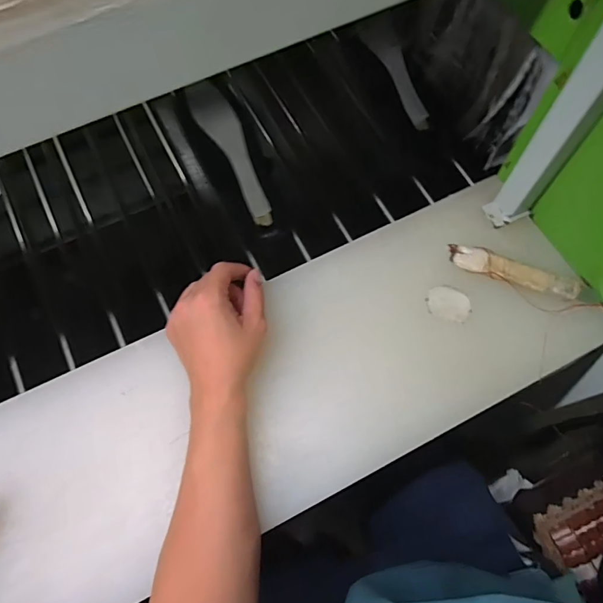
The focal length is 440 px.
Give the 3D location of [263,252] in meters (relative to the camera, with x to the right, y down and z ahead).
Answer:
(-0.049, -0.062, 0.580)

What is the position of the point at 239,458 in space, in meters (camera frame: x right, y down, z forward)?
(-0.058, 0.148, 0.404)

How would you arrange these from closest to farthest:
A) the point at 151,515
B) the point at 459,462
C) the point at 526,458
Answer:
the point at 151,515 → the point at 459,462 → the point at 526,458

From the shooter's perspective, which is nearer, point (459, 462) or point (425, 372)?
point (425, 372)

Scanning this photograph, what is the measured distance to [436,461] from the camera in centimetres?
59.7

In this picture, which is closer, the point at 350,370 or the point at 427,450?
the point at 350,370

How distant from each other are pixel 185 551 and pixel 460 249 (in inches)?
16.43

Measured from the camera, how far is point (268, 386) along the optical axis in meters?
0.45

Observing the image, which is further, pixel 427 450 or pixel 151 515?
pixel 427 450

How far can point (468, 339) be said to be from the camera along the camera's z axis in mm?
476

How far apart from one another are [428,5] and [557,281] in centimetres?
37.8

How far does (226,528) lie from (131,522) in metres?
0.10

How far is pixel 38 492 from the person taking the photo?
435 millimetres

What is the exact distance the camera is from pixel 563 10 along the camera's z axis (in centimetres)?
39.6

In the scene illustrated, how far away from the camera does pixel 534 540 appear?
61.2cm

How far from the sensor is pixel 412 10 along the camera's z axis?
609 millimetres

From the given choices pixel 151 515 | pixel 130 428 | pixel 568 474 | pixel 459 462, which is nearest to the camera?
pixel 151 515

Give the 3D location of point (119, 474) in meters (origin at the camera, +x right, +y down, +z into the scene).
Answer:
(-0.182, 0.173, 0.432)

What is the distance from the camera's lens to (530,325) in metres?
0.48

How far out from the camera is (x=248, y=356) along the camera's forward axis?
1.400 ft

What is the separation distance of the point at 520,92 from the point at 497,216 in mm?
137

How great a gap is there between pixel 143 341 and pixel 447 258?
35.8cm

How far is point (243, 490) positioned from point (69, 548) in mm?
180
